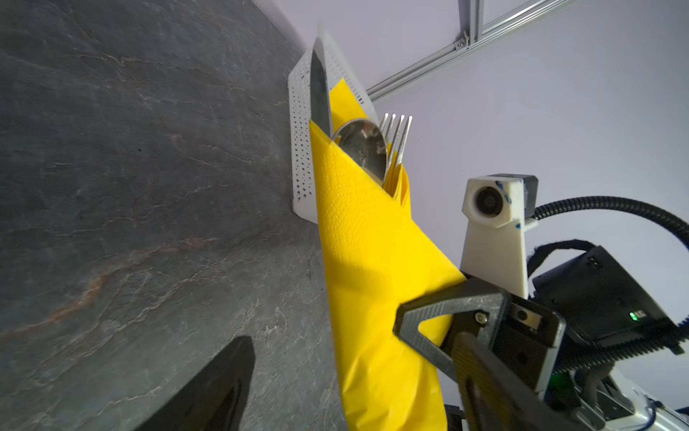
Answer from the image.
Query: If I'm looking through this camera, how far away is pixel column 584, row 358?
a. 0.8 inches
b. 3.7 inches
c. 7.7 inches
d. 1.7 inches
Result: c
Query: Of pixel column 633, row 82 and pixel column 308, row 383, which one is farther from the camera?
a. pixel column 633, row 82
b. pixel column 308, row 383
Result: a
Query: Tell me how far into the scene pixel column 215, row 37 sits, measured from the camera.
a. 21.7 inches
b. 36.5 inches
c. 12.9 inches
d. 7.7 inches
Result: c
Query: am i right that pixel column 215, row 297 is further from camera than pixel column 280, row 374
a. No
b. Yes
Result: a
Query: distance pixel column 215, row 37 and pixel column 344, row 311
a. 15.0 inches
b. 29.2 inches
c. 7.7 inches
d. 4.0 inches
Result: a
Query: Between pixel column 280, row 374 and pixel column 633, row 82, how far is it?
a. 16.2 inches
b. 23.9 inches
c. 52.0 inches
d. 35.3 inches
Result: d
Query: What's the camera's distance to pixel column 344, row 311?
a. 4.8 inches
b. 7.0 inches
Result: a
